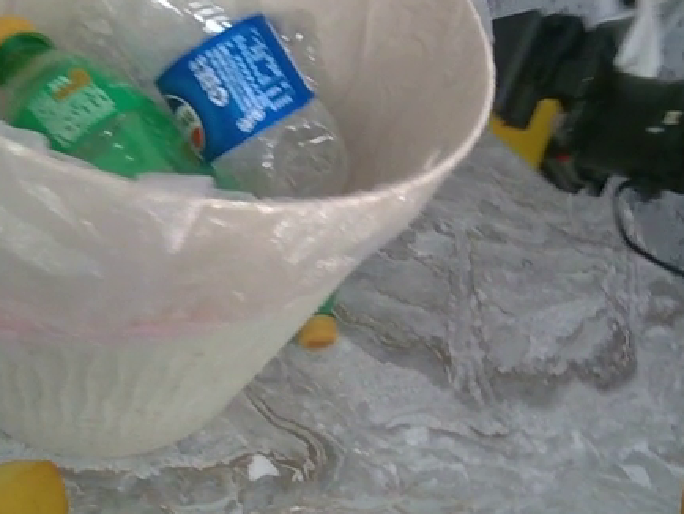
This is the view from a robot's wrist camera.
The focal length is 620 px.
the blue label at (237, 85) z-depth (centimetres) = 24
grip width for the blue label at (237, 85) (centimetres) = 5
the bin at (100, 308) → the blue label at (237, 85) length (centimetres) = 11
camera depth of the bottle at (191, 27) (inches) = 10
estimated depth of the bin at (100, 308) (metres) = 0.18
